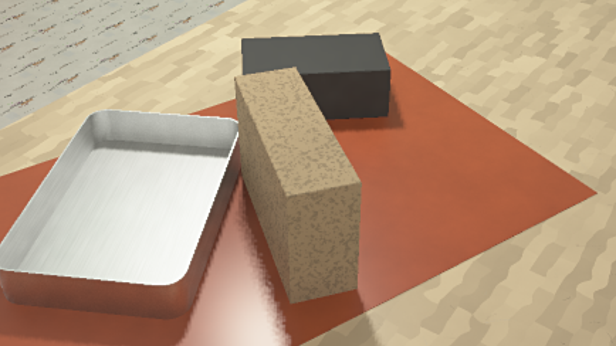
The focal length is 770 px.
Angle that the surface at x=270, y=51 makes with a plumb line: 90 deg
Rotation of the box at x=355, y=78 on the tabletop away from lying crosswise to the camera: 4 deg
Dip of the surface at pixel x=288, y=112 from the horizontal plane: 0 deg
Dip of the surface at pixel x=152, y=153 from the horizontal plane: 0 deg
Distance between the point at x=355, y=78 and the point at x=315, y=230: 286 mm
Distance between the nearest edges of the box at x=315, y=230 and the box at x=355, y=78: 83 mm
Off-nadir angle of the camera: 52 deg
